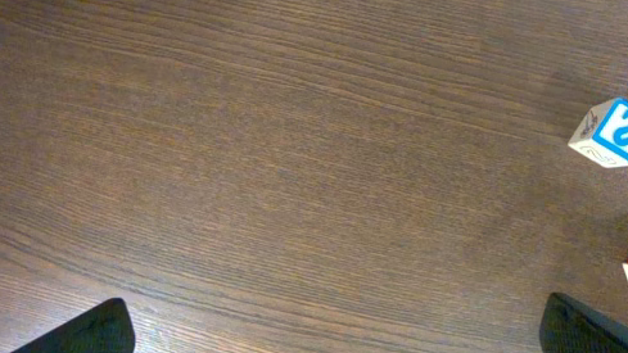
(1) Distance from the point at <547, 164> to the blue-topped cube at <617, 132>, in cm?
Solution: 4.4 cm
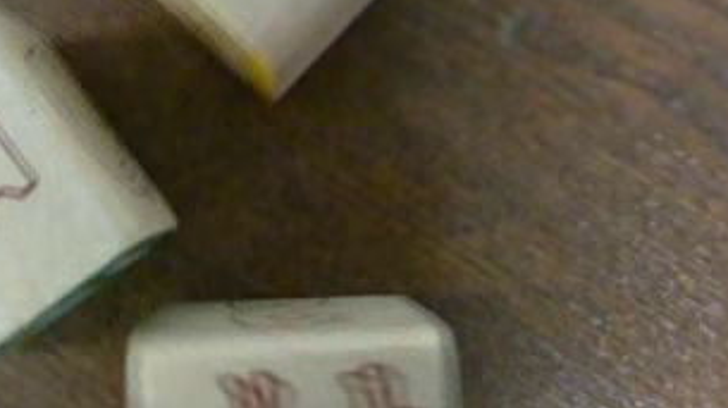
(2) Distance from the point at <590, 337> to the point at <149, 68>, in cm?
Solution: 6.9 cm
